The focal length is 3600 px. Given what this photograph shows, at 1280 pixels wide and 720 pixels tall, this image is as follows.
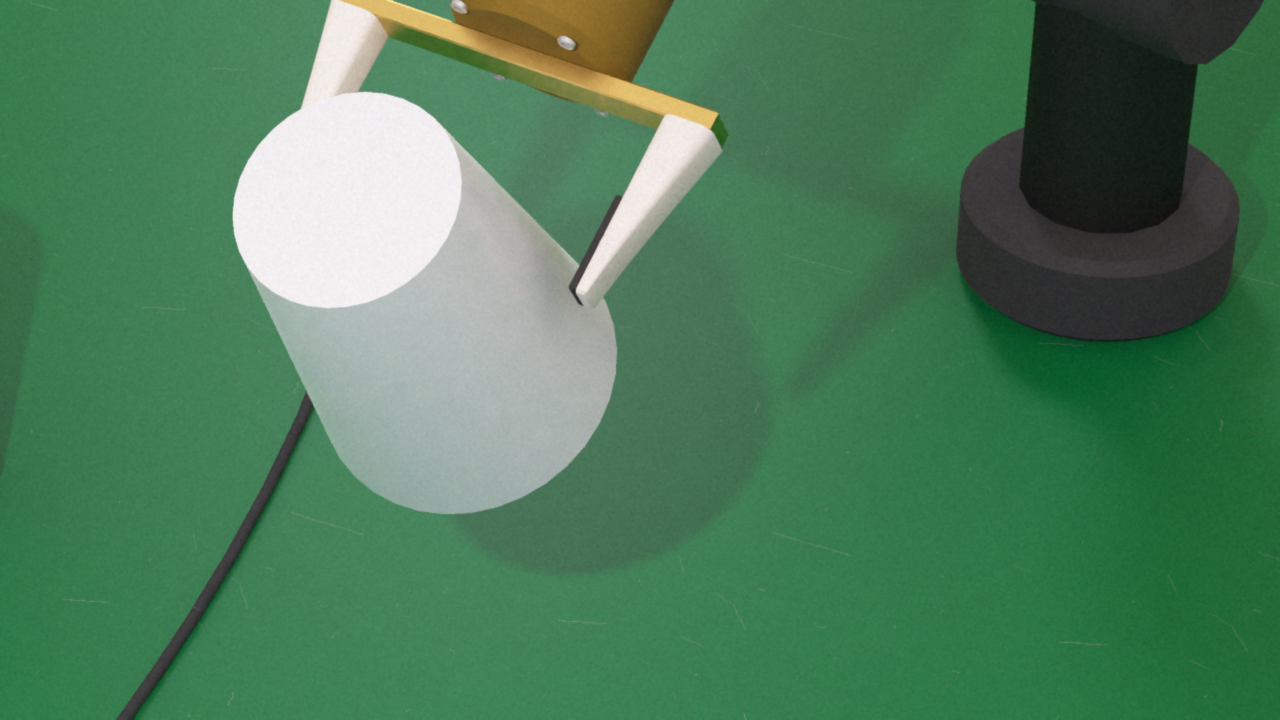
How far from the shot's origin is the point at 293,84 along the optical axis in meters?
1.407

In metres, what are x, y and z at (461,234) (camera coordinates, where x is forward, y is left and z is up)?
(0.920, 0.046, 0.032)

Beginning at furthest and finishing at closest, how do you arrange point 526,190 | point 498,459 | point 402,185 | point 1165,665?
point 526,190 → point 1165,665 → point 498,459 → point 402,185

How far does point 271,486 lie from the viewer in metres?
1.202

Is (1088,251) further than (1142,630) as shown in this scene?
Yes

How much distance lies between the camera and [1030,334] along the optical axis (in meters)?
1.281

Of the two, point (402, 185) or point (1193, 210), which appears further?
point (1193, 210)

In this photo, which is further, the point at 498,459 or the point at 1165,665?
the point at 1165,665

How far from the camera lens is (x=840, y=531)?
1192 millimetres

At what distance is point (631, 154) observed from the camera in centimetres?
137.0

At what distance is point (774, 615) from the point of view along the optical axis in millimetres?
1158

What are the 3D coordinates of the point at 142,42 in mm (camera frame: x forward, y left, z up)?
(1430, 198, 126)

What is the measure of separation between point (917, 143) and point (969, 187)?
0.286 ft

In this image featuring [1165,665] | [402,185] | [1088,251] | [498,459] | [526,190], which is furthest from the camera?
[526,190]

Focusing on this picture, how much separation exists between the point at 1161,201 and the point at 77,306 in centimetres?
38.8

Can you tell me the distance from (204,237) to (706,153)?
1.301 ft

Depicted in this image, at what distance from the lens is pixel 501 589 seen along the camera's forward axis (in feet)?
3.827

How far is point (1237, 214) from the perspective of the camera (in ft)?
4.223

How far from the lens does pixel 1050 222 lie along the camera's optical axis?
1276 mm

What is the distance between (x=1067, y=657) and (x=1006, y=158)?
0.772 feet

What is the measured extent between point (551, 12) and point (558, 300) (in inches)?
3.07

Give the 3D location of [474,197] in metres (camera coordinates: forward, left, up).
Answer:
(0.927, 0.043, 0.042)

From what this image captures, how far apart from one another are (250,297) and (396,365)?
1.194ft
